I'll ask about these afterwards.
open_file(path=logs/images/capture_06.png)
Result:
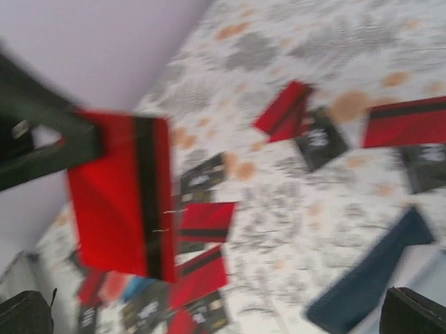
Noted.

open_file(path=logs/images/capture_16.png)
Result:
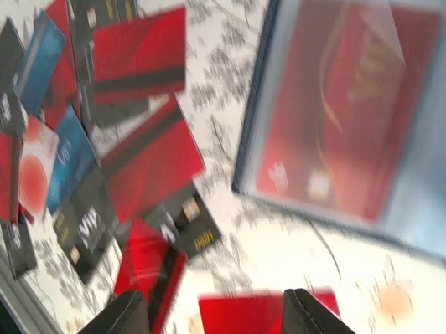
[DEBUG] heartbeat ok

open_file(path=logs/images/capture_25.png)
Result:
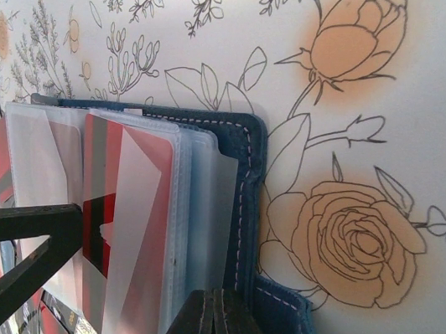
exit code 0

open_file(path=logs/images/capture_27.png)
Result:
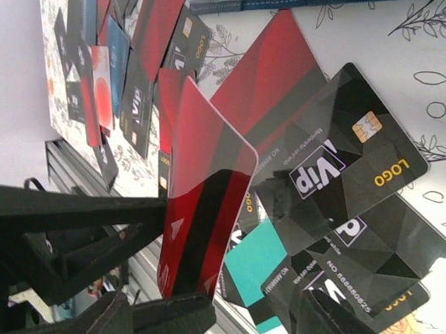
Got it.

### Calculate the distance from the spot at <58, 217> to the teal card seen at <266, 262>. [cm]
11.9 centimetres.

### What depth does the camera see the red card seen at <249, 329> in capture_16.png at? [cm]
19.6 centimetres.

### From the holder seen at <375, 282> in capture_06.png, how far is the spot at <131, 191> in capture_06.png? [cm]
18.2 centimetres.

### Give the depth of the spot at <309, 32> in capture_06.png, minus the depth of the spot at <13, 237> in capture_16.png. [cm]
18.1 centimetres.

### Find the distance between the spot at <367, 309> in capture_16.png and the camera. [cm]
16.1 centimetres.

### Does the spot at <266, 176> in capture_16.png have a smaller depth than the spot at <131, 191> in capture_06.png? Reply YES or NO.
NO.

